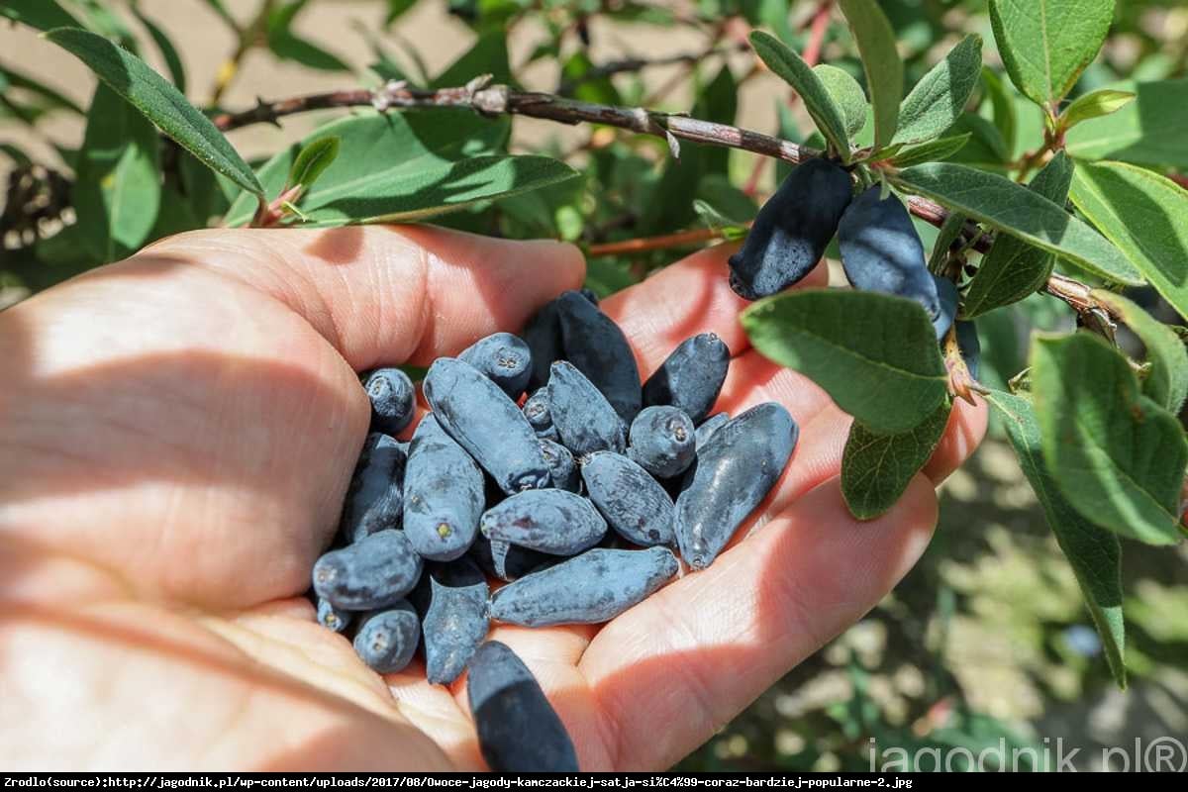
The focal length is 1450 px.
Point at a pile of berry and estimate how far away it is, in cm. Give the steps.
Position in the image: (537, 505)
Opposite edges: (355, 643), (726, 358)
Span in the image = sqrt((726 - 355)^2 + (643 - 358)^2) = 468 px
Real span: about 6.8 cm
Distance = focal length * real span / span in the image = 1450 * 6.8 / 468 = 21.1 cm
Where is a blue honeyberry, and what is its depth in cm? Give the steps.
Position in the image: (583, 588)
Opposite edges: (491, 614), (678, 564)
Span in the image = sqrt((678 - 491)^2 + (614 - 564)^2) = 194 px
Real span: about 2.8 cm
Distance = focal length * real span / span in the image = 1450 * 2.8 / 194 = 20.9 cm
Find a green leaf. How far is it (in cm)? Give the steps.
Position in the image: (405, 168)
Opposite edges: (237, 200), (571, 168)
Span in the image = sqrt((571 - 237)^2 + (200 - 168)^2) = 336 px
Real span: about 5.1 cm
Distance = focal length * real span / span in the image = 1450 * 5.1 / 336 = 22.0 cm
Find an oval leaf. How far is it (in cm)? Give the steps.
Position in the image: (1070, 534)
Opposite edges: (999, 391), (1125, 685)
Span in the image = sqrt((1125 - 999)^2 + (685 - 391)^2) = 320 px
Real span: about 3.8 cm
Distance = focal length * real span / span in the image = 1450 * 3.8 / 320 = 17.2 cm
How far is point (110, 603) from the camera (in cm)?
17.5
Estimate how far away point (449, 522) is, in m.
0.201
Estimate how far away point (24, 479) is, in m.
0.179
